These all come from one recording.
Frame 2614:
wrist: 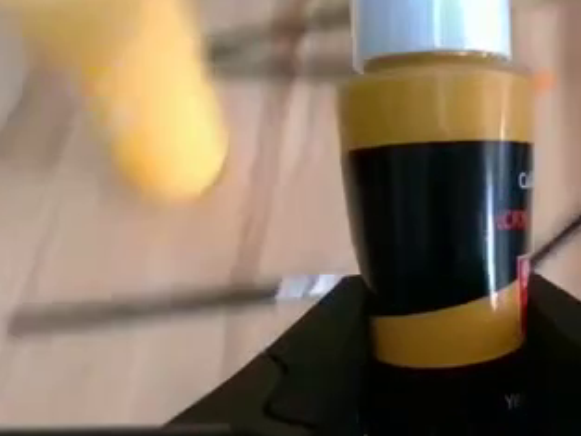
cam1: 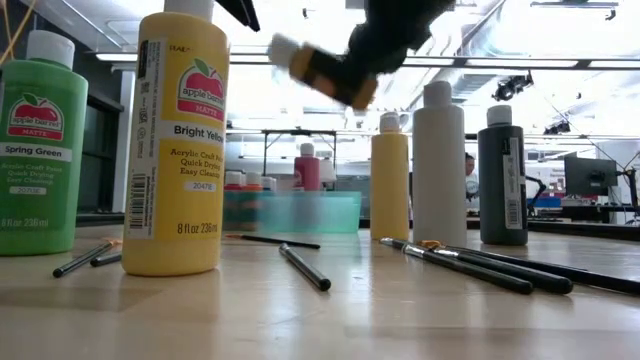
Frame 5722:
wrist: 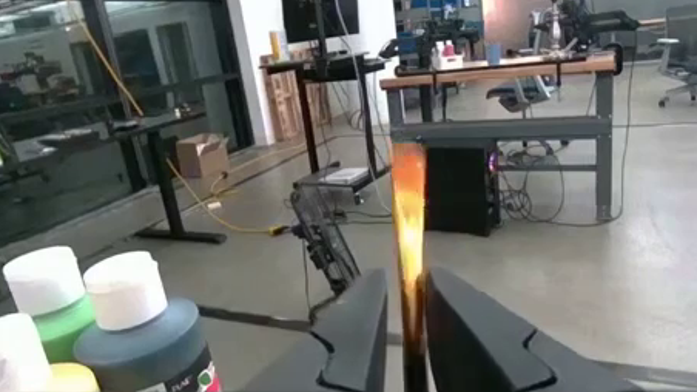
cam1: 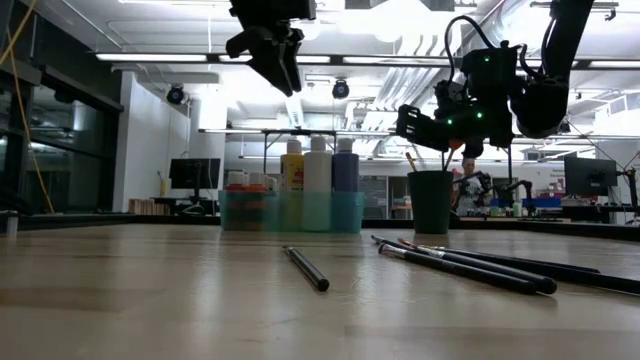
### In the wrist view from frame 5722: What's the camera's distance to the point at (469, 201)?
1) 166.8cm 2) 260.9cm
2) 260.9cm

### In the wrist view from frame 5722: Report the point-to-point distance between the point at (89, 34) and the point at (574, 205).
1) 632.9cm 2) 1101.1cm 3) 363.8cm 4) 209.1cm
3) 363.8cm

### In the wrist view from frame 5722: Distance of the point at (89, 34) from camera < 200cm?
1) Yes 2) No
2) No

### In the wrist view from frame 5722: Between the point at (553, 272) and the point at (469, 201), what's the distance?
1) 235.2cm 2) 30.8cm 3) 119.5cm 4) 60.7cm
4) 60.7cm

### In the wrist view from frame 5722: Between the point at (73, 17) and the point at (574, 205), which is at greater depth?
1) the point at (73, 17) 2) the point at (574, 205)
1) the point at (73, 17)

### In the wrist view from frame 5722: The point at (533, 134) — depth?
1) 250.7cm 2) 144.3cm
1) 250.7cm

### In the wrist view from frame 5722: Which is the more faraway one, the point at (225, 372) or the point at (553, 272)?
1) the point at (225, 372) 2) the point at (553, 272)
2) the point at (553, 272)

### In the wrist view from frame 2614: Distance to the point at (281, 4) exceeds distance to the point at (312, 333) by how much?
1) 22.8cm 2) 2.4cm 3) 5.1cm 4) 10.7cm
1) 22.8cm

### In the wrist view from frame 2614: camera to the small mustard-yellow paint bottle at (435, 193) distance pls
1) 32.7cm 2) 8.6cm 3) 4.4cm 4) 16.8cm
2) 8.6cm

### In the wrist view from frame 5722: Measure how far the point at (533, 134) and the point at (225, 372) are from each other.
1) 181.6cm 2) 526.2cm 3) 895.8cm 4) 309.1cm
1) 181.6cm

